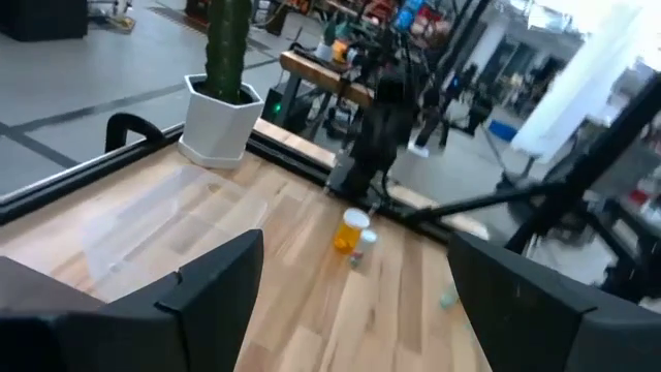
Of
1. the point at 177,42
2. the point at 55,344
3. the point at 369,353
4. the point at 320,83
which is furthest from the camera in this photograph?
the point at 177,42

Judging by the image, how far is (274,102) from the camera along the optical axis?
222.9cm

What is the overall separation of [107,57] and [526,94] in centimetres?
474.5

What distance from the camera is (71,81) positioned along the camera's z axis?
2371 mm

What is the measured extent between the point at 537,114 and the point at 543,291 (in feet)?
16.34

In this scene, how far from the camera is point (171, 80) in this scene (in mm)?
3014

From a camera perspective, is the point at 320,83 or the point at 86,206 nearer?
the point at 86,206

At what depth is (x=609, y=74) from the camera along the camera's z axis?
12.594 feet

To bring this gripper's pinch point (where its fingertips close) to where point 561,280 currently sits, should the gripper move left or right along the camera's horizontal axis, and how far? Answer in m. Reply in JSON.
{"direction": "right", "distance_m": 0.039}

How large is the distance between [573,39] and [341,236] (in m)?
4.86

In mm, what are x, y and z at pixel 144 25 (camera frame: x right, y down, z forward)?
(-2249, -1949, 3947)

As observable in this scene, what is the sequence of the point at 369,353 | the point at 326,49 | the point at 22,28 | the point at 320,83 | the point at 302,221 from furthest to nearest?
the point at 22,28 → the point at 326,49 → the point at 320,83 → the point at 302,221 → the point at 369,353

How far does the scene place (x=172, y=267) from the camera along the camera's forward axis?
432 mm

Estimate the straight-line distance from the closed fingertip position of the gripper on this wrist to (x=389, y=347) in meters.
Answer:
0.41

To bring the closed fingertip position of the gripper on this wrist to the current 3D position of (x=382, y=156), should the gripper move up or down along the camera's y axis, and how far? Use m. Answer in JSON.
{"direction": "up", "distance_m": 0.085}

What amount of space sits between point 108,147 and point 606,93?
5.03m

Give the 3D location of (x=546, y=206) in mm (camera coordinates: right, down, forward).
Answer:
(415, 34, 643)

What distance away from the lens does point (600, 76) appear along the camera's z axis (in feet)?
12.69

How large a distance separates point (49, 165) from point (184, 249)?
5.609 ft

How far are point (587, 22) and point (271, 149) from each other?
482.5 centimetres

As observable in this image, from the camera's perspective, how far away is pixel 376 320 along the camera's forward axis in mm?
489

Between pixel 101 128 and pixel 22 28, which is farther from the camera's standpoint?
pixel 22 28

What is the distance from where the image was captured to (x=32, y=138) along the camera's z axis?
1760mm

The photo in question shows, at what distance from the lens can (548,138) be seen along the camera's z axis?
14.022 ft

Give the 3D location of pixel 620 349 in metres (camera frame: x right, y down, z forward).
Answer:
(0.045, 0.025, 0.052)

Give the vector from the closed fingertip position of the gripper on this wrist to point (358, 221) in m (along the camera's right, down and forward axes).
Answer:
(0.034, 0.036, 0.454)

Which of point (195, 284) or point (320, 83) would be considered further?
point (320, 83)
